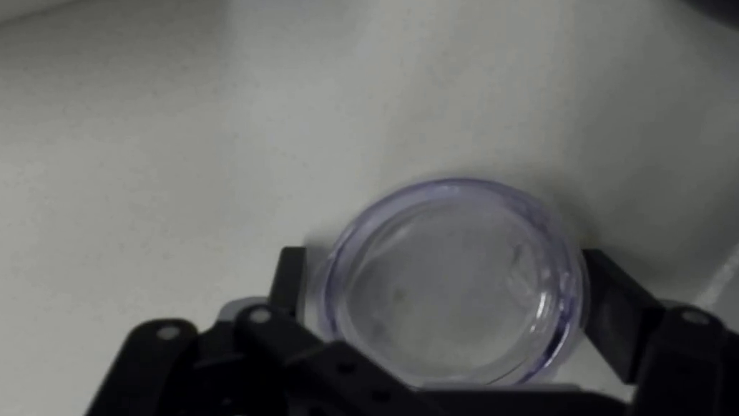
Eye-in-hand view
**Given 23 centimeters, is the pale counter near [119, 187] nearer the camera than that? Return a boolean.**
true

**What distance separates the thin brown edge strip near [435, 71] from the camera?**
No thin brown edge strip in view, so I can't say.

